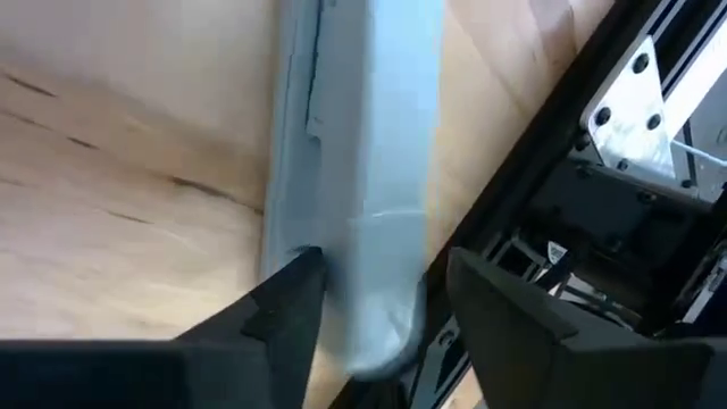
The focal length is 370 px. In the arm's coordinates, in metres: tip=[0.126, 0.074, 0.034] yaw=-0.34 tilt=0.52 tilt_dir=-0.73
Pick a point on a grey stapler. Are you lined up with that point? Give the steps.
Grey stapler: at (358, 170)
Going straight down, the gripper lands at: (397, 264)
Gap right in the picture ≈ -0.010 m
Gap up in the picture ≈ 0.032 m
Picture right, in the arm's axes = (cos(yaw), sin(yaw)) = (cos(-0.34), sin(-0.34)) = (0.943, -0.333)
Picture up, in the arm's axes = (-sin(yaw), cos(yaw)) = (0.333, 0.943)
Move = gap right · picture right + gap up · picture up = -0.010 · (0.943, -0.333) + 0.032 · (0.333, 0.943) = (0.001, 0.034) m
New position = tip + move = (0.126, 0.074) + (0.001, 0.034) = (0.127, 0.108) m
Distance to move = √(0.001² + 0.034²) = 0.034 m
Lined up (within 0.02 m)? 0.034 ≥ 0.02, so no
